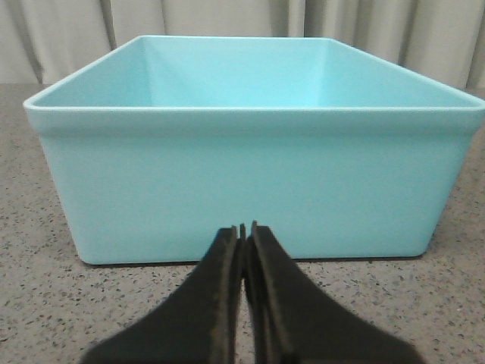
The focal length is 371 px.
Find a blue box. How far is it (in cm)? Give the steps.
Location: (250, 174)
Opposite edges: (44, 152), (470, 141)
Apparent size = sqrt((470 - 44)^2 + (152 - 141)^2) = 426 px
Actual size ≈ 22.1 cm
Depth = focal length * actual size / apparent size = 371 * 22.1 / 426 = 19.2 cm
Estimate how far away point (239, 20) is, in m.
0.635
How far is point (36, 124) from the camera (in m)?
0.179
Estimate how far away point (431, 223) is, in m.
0.225
